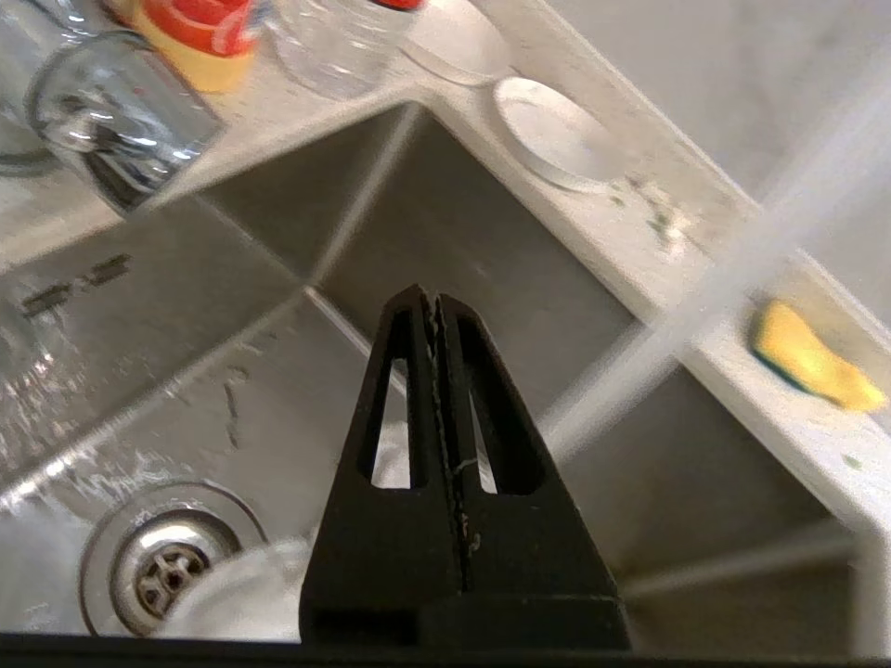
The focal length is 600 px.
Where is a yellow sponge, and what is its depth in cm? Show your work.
Pixel: (814, 356)
Opposite edges: (755, 313), (863, 414)
Span in pixels = sqrt((863 - 755)^2 + (414 - 313)^2) = 148 px
Real span: about 10.2 cm
Distance from the camera = focal length * real span / span in pixels = 600 * 10.2 / 148 = 41.4 cm
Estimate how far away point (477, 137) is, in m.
0.40
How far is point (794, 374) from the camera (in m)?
0.41
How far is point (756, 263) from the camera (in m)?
0.44
